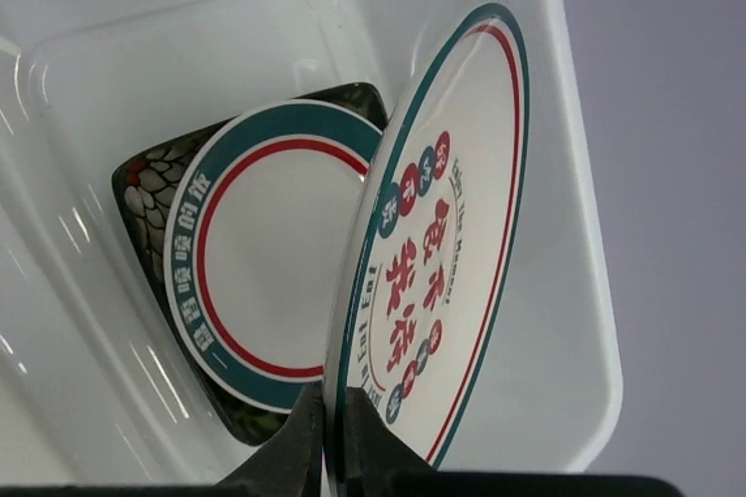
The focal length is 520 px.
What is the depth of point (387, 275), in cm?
16.0
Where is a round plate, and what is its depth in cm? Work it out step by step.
Pixel: (266, 198)
Edge pixels: (223, 386), (292, 102)
Span in pixels = √((292 - 223)² + (386 - 102)²) = 292 px
True span ≈ 17.2 cm
Distance from the camera = focal length · true span / span in pixels = 520 · 17.2 / 292 = 30.6 cm
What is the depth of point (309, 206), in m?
0.326
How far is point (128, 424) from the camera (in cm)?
31.6
